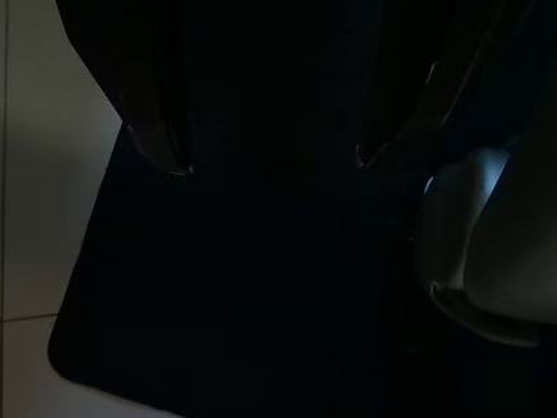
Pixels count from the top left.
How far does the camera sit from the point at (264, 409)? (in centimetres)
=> around 60.9 cm
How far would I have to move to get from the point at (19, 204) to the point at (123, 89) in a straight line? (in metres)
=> around 0.740 m
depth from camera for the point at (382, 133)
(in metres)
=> around 0.094 m
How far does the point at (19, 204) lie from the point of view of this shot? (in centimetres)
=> around 72.9 cm
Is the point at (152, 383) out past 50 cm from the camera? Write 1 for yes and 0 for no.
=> 1
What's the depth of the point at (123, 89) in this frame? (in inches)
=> around 3.0 in
